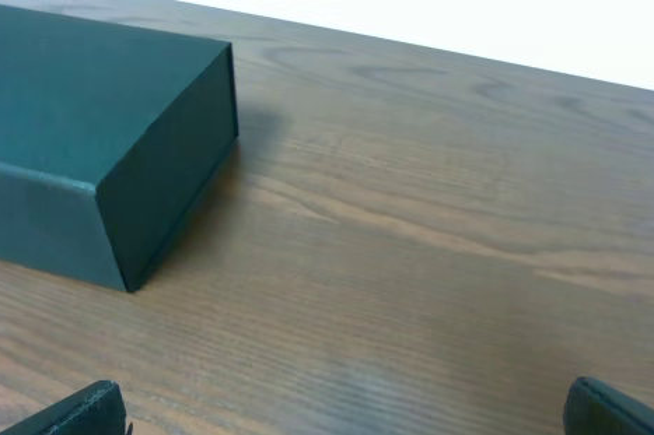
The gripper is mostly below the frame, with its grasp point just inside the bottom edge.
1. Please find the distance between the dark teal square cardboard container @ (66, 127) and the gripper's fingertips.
From the fingertips, the distance to the dark teal square cardboard container @ (66, 127) comes to 22.9 centimeters.
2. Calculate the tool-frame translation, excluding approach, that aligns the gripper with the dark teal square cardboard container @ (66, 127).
The sideways and vertical offset from the gripper's axis to the dark teal square cardboard container @ (66, 127) is 14.6 centimeters left and 3.0 centimeters up.
